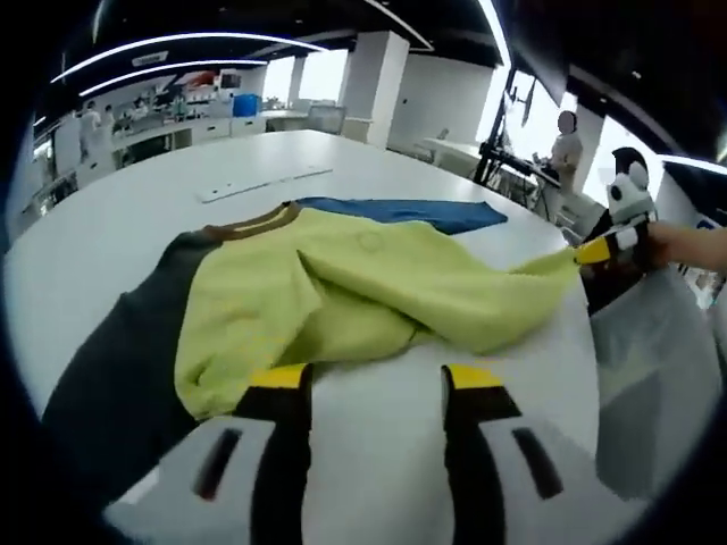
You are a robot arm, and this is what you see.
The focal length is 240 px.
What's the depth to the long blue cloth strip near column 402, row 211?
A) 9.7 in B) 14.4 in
B
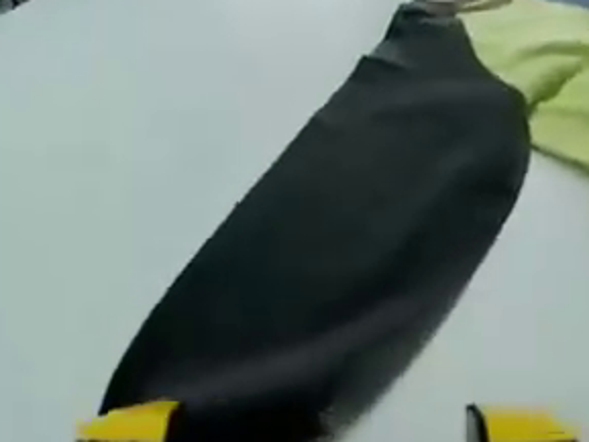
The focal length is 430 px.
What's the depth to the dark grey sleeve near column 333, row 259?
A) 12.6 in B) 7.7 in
B
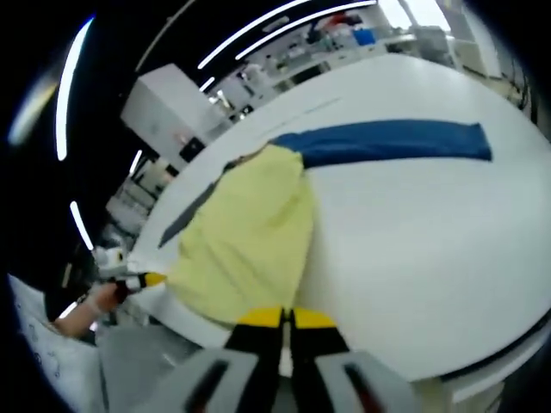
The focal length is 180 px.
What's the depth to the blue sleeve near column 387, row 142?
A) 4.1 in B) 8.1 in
B
